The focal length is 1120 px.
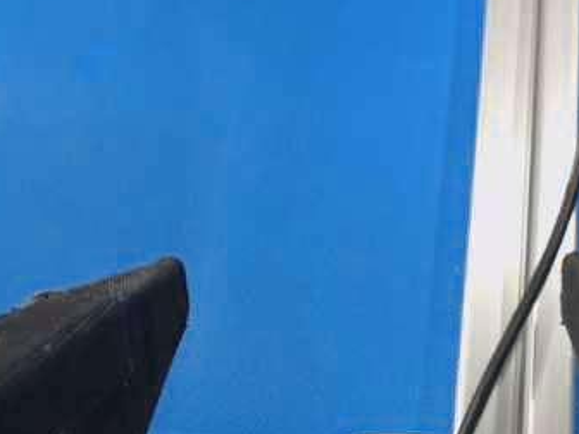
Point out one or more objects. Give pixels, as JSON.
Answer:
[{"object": "wire", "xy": [526, 298]}]

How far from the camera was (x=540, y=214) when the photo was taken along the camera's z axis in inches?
11.90

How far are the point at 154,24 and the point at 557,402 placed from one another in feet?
0.640

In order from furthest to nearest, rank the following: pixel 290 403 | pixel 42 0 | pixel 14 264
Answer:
pixel 42 0 > pixel 14 264 > pixel 290 403

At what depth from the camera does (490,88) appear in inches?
13.00

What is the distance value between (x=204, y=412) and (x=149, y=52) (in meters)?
0.132

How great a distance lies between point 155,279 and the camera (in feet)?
0.465

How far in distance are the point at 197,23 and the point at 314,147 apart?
0.066m

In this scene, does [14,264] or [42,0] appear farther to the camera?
[42,0]

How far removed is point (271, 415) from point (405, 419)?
0.120 feet

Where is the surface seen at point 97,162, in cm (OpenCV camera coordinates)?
(-6.0, -1.7, 35.8)

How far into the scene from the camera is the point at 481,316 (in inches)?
11.24

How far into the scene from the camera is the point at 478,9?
0.373 meters

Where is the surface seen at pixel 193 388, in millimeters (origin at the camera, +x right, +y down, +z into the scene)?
(-26, 47, 313)

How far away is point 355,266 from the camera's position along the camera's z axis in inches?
12.90

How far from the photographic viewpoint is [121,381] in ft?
0.430

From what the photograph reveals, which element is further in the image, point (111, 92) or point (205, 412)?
point (111, 92)

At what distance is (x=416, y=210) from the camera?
1.099ft
